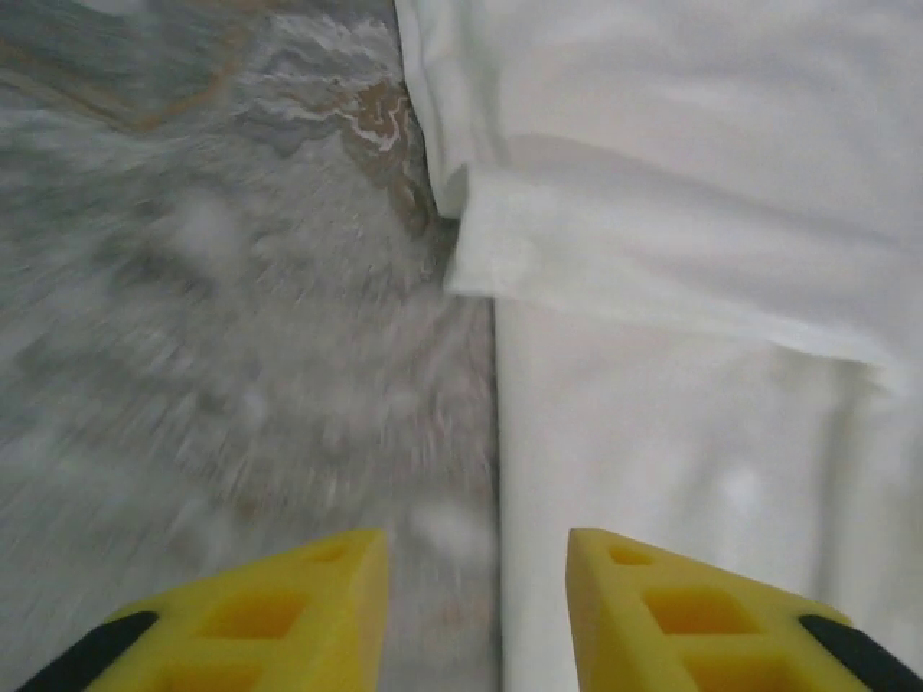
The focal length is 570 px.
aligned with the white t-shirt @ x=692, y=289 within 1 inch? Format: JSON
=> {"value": false}
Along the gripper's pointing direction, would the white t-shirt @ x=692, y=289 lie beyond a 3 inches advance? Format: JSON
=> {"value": true}
